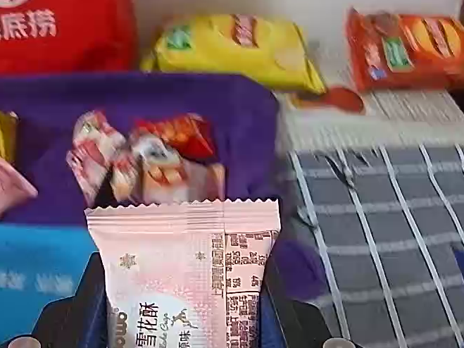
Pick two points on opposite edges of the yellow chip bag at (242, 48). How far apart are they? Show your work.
Actual size: about 16.4 cm
Edges: (158, 37), (309, 58)
Apparent size = sqrt((309 - 158)^2 + (58 - 37)^2) = 152 px
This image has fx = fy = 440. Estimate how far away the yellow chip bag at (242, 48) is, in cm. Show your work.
Distance = focal length * actual size / apparent size = 440 * 16.4 / 152 = 47.5 cm
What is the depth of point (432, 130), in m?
0.401
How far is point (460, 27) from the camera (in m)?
0.456
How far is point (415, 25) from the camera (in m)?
0.466
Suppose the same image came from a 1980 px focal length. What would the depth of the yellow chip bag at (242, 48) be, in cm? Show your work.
Distance = focal length * actual size / apparent size = 1980 * 16.4 / 152 = 213.6 cm
